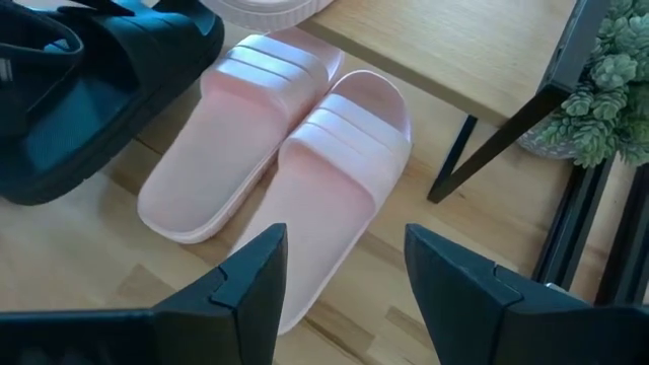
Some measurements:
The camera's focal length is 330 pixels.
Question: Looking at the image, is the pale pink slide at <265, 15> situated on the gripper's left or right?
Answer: Left, I think.

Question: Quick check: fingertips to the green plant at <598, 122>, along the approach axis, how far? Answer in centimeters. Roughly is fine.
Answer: Around 14 cm to go.

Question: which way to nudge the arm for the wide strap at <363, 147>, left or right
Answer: Should be right.

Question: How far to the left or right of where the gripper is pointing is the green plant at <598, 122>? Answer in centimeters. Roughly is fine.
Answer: Estimate: 19 cm right.

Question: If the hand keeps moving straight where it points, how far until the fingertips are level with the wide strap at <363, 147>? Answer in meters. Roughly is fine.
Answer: Something like 0.16 m.

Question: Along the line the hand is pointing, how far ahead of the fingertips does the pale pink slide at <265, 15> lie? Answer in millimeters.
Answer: 93 mm.

